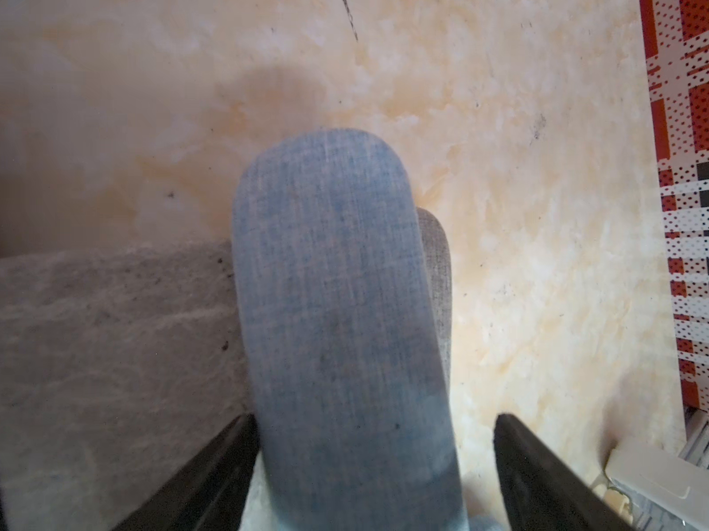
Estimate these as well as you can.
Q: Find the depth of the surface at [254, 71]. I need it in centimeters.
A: 13.4 cm.
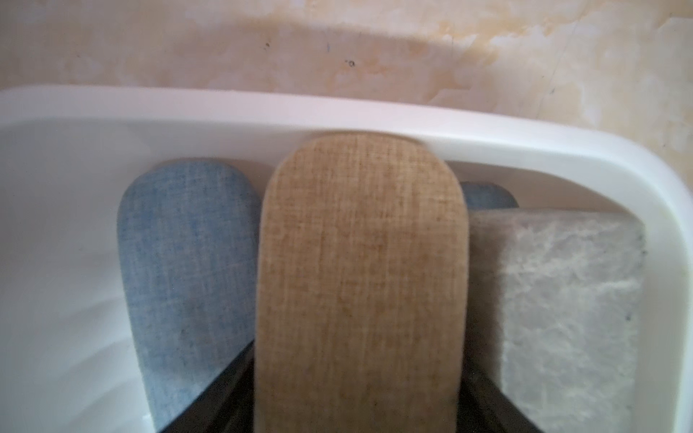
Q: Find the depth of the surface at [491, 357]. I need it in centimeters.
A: 7.4 cm.
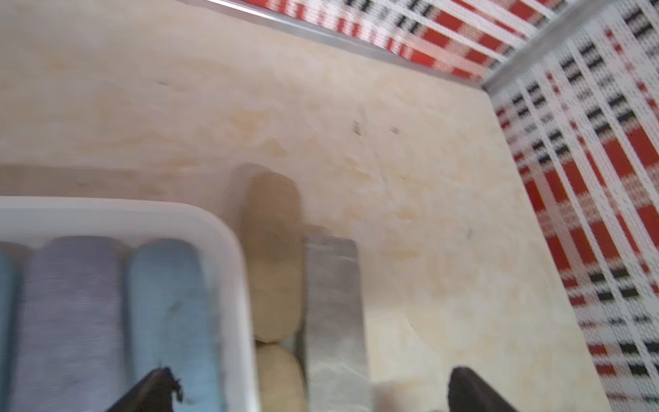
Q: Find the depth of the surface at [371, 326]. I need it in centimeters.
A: 36.8 cm.
